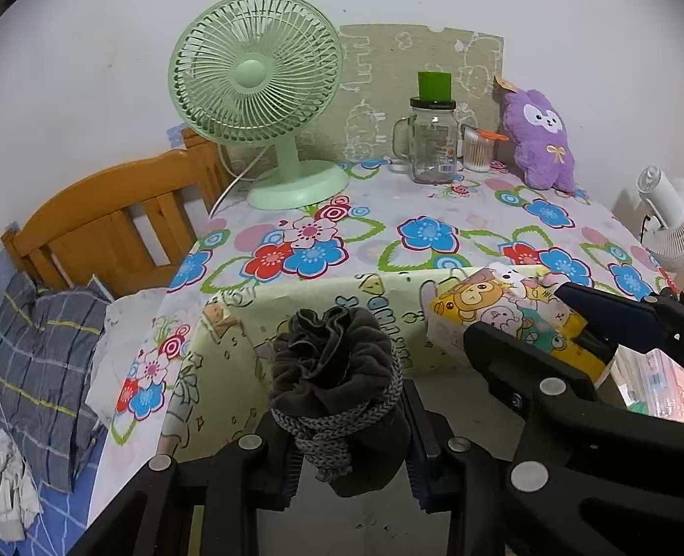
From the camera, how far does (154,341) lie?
26.9cm

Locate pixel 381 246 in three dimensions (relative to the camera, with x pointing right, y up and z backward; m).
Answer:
(0.045, 0.037, -0.346)

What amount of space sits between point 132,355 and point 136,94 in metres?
0.520

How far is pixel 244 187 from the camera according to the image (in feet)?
1.763

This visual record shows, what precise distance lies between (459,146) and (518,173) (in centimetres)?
12.7

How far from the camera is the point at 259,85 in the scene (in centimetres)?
29.2

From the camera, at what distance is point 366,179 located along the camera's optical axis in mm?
503

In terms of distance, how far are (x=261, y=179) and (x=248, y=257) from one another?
0.675ft

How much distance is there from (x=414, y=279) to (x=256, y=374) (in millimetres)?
108

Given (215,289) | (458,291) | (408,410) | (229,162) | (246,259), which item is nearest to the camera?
(408,410)

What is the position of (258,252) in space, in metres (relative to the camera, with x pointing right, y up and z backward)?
(-0.103, 0.032, -0.366)

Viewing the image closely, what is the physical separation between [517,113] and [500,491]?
0.600m

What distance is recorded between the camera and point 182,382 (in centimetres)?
11.5

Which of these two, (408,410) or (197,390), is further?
(197,390)

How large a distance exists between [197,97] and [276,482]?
399mm

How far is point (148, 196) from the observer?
56.5 cm

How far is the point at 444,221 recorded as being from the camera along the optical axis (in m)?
0.377

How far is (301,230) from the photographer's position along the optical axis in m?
0.393

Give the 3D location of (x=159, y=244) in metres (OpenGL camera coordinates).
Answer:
(-0.458, 0.095, -0.666)

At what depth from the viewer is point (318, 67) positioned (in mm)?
302

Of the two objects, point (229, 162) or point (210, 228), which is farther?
point (229, 162)

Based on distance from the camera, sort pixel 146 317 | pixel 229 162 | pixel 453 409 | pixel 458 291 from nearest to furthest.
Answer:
pixel 458 291 → pixel 453 409 → pixel 146 317 → pixel 229 162

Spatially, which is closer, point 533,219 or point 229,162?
point 533,219
